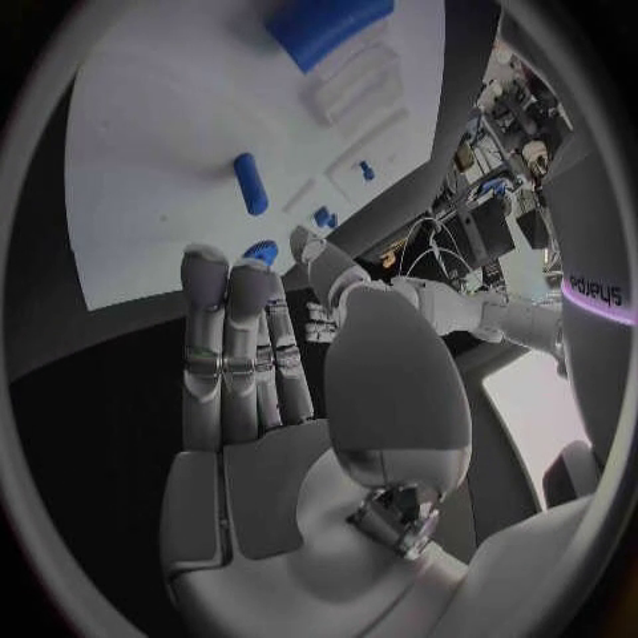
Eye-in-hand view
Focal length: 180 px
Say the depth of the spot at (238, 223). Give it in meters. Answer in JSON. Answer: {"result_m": 0.182}
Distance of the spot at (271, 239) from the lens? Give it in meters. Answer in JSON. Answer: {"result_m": 0.258}
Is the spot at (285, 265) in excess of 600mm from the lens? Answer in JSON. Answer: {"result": false}
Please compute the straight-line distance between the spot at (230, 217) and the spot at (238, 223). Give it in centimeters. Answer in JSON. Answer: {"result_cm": 1.8}
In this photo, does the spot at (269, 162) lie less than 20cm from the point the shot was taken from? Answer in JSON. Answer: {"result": true}
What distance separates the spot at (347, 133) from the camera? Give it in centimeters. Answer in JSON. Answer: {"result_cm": 13.8}
